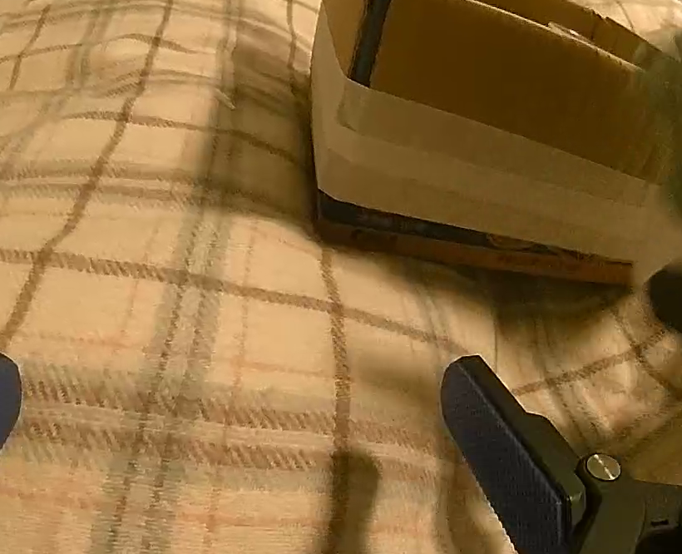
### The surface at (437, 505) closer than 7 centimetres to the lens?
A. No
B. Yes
A

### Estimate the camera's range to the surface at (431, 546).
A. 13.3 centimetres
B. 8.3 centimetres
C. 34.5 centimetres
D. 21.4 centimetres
A

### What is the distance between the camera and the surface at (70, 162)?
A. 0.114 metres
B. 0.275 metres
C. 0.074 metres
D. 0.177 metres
D

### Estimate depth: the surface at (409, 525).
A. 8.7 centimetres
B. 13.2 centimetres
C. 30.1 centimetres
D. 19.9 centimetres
B

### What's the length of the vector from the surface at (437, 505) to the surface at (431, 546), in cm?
1.4 centimetres

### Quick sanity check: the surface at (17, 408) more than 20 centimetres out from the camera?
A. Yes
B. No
B

